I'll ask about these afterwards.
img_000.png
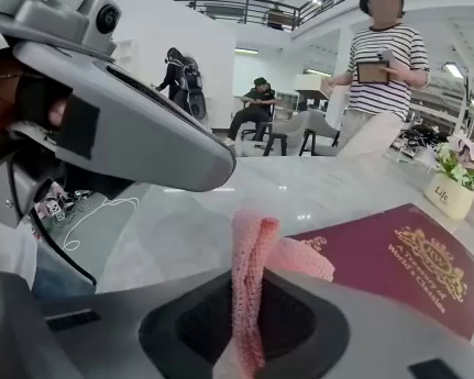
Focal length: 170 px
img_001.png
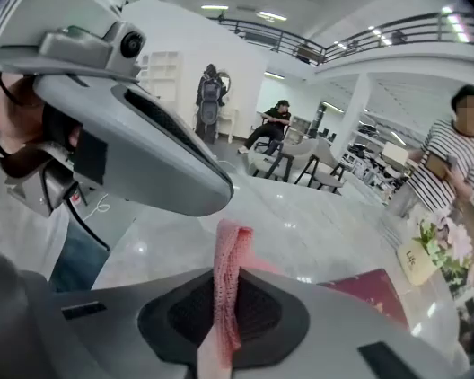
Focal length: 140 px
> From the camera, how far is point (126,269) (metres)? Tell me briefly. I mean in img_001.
I'd say 0.1 metres.
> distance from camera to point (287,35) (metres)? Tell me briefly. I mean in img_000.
Around 3.4 metres.
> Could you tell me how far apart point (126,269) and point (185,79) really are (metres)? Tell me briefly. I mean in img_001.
Estimated: 3.8 metres.
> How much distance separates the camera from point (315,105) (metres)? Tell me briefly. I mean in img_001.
Estimated at 3.8 metres.
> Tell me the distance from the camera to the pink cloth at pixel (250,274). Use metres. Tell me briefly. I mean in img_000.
That's 0.1 metres.
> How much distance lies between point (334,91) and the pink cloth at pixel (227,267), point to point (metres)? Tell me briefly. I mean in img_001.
approx 5.7 metres
